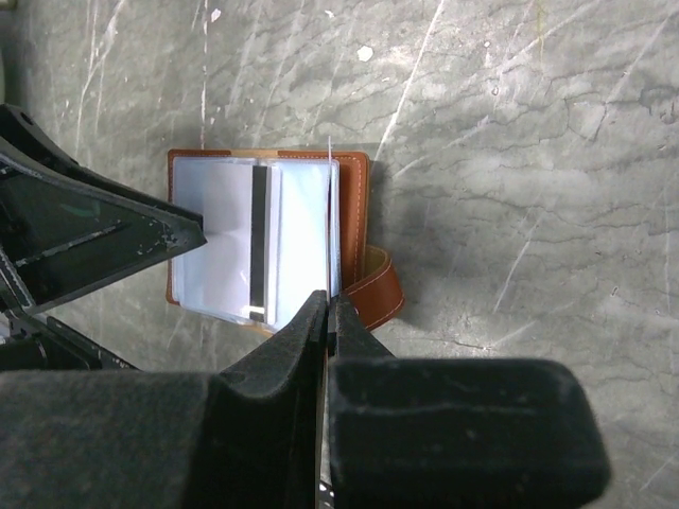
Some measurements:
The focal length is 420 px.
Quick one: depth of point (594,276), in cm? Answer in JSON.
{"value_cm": 14.6}
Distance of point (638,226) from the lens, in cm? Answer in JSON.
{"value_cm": 13.7}
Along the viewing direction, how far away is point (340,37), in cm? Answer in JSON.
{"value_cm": 19.6}
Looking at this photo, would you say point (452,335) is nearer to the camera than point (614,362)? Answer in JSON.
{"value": false}
